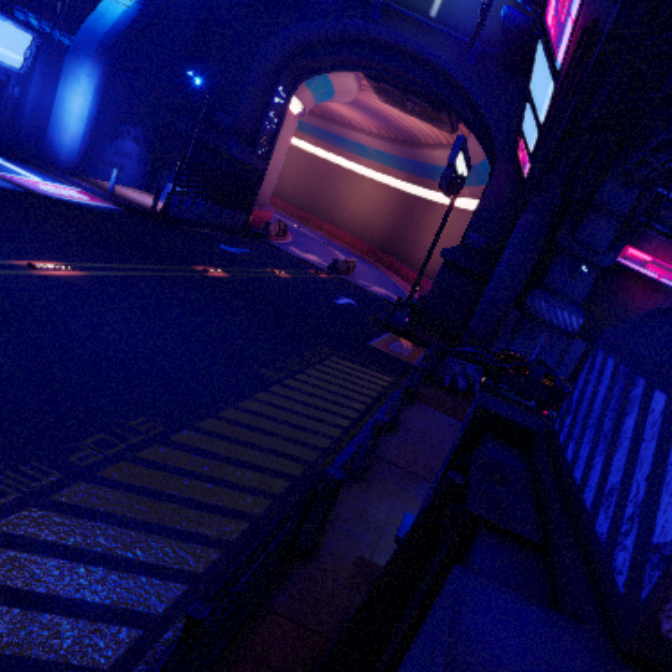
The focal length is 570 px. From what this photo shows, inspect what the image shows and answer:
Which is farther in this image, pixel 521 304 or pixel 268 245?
pixel 268 245

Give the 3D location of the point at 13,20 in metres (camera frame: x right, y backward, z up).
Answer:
(-11.49, -24.89, 11.27)

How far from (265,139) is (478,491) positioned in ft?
116

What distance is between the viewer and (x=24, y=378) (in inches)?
337

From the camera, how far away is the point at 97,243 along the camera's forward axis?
18.1 metres

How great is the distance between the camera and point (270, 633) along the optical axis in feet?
16.6

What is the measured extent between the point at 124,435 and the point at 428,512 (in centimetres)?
574

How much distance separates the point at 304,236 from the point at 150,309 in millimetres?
41077

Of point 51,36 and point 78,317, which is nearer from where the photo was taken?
point 78,317

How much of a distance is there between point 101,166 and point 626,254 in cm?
2533

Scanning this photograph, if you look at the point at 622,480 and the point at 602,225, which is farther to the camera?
the point at 602,225

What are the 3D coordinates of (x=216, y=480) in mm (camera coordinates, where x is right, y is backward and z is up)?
(-1538, -7732, -1950)

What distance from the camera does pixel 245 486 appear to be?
786 cm

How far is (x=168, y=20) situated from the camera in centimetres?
2970

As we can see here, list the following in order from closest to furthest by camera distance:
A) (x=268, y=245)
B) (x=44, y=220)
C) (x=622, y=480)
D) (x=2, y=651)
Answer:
(x=622, y=480) < (x=2, y=651) < (x=44, y=220) < (x=268, y=245)

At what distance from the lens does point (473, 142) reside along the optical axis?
38271 millimetres

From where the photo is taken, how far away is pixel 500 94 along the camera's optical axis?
28.5m

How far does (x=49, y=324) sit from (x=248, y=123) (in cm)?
2537

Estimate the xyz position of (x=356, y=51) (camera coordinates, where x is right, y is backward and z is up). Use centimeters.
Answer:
(141, -3275, 1475)

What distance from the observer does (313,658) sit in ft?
16.2

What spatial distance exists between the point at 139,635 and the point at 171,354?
7.27 meters

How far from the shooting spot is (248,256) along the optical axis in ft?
92.6

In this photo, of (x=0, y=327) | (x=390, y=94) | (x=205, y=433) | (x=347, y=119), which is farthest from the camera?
(x=347, y=119)
